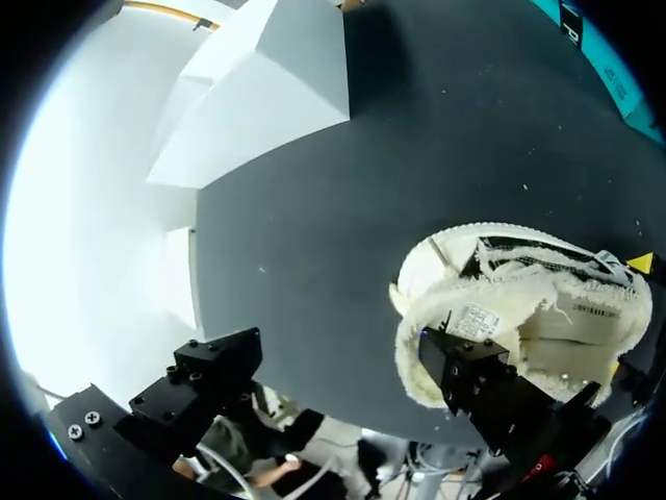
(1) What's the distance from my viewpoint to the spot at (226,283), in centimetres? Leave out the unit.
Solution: 35.4
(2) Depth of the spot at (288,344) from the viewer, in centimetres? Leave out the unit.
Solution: 27.7
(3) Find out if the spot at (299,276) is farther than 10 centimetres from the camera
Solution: Yes.
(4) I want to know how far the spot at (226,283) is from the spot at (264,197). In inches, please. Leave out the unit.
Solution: 6.9
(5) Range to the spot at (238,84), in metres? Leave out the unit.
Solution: 0.130
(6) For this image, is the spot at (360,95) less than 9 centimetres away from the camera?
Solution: No.
